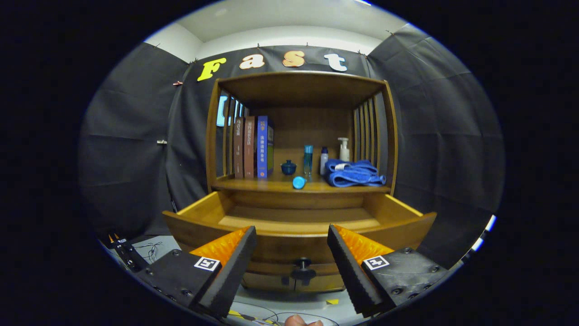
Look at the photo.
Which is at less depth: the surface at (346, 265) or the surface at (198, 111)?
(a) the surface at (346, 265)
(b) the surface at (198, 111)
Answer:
a
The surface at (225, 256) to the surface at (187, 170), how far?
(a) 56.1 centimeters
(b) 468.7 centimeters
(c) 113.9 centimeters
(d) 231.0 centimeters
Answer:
c
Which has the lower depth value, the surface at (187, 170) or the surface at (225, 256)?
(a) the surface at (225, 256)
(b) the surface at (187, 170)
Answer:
a
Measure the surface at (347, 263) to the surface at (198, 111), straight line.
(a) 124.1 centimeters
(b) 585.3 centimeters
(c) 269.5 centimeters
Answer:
a
